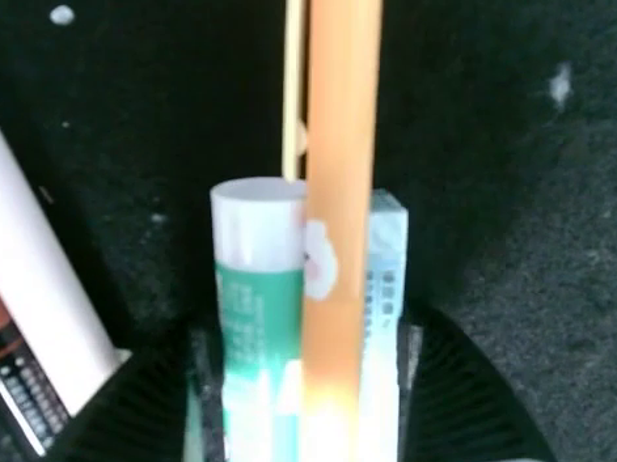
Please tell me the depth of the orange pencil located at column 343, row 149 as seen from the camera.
It's about 103 mm away.
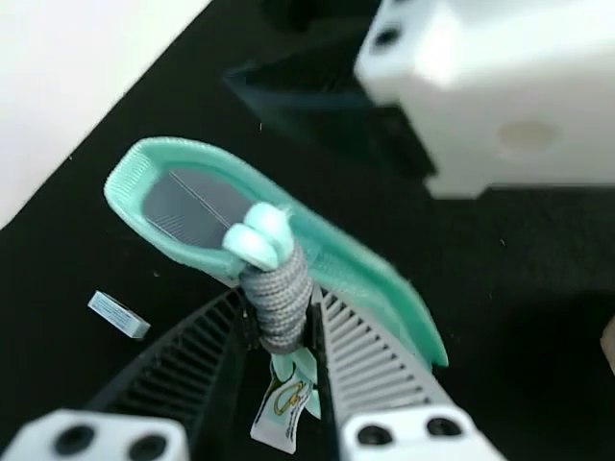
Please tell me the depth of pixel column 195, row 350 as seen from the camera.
It's about 101 mm away.
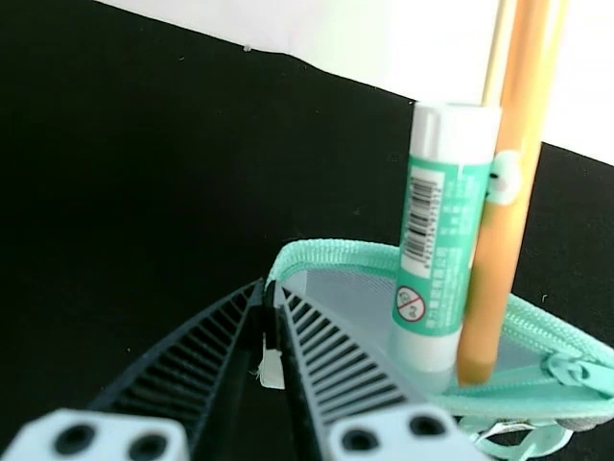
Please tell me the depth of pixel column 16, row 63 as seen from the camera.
It's about 296 mm away.
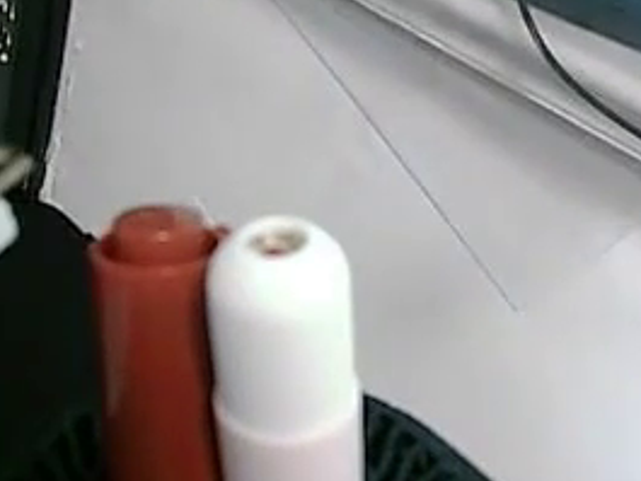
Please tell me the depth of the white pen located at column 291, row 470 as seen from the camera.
It's about 104 mm away.
